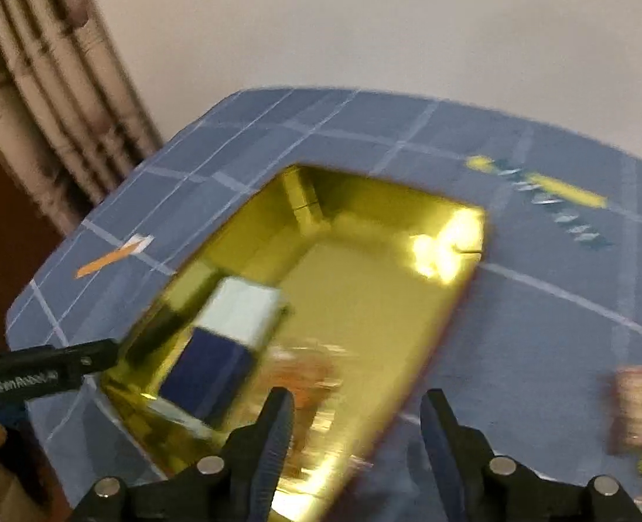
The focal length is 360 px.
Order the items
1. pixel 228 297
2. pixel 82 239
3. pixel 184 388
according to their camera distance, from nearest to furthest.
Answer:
pixel 184 388, pixel 228 297, pixel 82 239

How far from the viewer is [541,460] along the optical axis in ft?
0.491

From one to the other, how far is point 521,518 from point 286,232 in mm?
289

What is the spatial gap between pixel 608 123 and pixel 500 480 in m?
0.425

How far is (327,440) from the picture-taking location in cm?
19.3

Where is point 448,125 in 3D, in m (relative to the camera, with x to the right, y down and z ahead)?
(0.145, -0.163, 0.383)

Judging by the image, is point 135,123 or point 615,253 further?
point 135,123

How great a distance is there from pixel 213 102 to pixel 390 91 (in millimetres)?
444

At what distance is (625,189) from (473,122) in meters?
0.191

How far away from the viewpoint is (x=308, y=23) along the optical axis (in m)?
0.455

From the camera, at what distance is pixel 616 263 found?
0.216m

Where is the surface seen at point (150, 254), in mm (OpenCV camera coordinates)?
(-172, -10, 336)

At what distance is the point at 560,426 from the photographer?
0.520ft

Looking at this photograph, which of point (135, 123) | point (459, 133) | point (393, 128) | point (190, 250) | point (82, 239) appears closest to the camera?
point (190, 250)

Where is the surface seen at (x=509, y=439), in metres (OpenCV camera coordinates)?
(0.105, 0.099, 0.164)

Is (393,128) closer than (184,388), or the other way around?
(184,388)

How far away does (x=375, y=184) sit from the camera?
266 mm

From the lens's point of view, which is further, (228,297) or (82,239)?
(82,239)

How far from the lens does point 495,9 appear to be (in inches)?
11.57

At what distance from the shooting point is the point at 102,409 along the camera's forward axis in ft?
0.793

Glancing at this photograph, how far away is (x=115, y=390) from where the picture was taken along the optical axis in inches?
8.29

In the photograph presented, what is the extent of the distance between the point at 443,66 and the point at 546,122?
14.5 cm

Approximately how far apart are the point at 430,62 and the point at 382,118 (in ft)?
0.331
